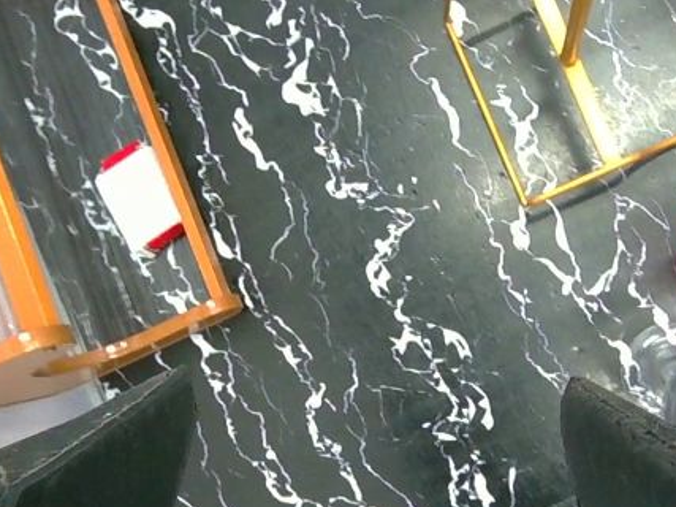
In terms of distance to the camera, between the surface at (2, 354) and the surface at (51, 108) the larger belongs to the surface at (51, 108).
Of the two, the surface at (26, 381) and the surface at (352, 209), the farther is the surface at (352, 209).
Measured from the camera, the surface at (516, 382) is 16.8 inches away.
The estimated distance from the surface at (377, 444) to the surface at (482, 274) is 5.8 inches.
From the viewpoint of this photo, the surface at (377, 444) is 17.8 inches away.
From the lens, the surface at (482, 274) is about 17.2 inches away.
